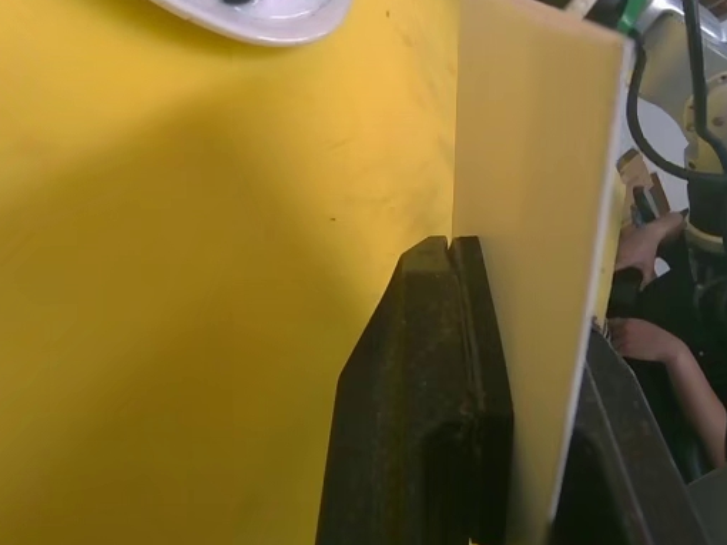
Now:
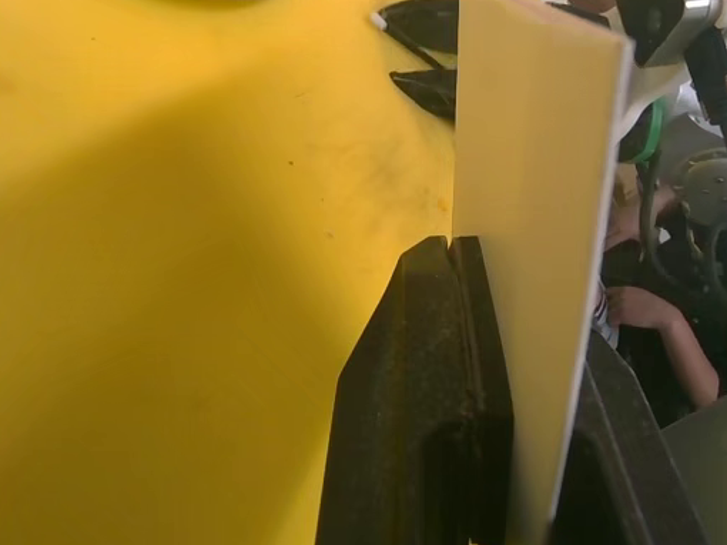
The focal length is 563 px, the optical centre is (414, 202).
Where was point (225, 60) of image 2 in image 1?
[265, 112]
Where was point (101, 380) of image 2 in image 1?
[149, 487]
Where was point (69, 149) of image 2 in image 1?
[109, 219]
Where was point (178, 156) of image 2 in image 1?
[222, 220]
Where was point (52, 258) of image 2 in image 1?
[93, 347]
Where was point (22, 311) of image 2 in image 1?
[62, 413]
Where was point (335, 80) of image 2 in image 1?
[370, 128]
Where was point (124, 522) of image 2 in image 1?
out of view
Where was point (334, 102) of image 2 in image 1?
[370, 151]
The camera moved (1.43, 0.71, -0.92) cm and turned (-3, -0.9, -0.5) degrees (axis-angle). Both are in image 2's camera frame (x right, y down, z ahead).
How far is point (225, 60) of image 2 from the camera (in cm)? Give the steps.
In image 1: (265, 112)
Lens distortion: small
With the camera's turn undone = (265, 112) rotated by (3, 0.9, 0.5) degrees = (274, 81)
Parallax in x = 274 − 225 = 49 px
Pixels from centre = 274 − 414 = -140 px
Depth = (focal length × move right − pixels from centre × move ahead) / parallax = (563 × 1.43 − (-140) × (-0.92)) / 49 = (805.09 − 128.8) / 49 = 676.29 / 49 = 13.8 cm
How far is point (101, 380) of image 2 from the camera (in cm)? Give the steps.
In image 1: (149, 487)
Lens distortion: small
With the camera's turn undone = (149, 487) rotated by (3, 0.9, 0.5) degrees = (164, 447)
Parallax in y = 447 − 380 = 67 px
Pixels from centre = 447 − 202 = 245 px
Depth = (focal length × move down − pixels from centre × move ahead) / parallax = (563 × 0.71 − 245 × (-0.92)) / 67 = (399.73 − (-225.4)) / 67 = 625.13 / 67 = 9.3 cm
